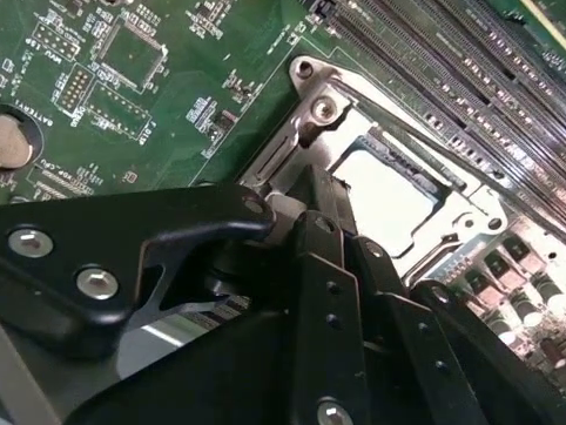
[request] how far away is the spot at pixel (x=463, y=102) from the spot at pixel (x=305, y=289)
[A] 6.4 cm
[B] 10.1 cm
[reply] [B]
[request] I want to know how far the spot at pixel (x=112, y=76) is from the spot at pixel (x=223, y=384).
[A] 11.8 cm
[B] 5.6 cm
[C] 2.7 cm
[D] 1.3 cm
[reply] [A]
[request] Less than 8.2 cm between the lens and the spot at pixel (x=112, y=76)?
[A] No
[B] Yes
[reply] [A]
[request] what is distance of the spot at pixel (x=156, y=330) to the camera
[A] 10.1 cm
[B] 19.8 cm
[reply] [B]
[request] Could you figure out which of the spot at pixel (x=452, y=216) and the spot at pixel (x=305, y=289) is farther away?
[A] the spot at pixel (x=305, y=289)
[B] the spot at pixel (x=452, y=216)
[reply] [B]
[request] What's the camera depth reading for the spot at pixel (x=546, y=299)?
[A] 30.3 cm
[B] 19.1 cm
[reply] [B]
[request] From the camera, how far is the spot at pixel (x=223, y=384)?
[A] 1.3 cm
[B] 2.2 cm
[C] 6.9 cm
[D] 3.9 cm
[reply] [C]
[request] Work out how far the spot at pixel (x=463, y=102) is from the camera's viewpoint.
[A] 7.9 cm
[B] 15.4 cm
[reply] [B]
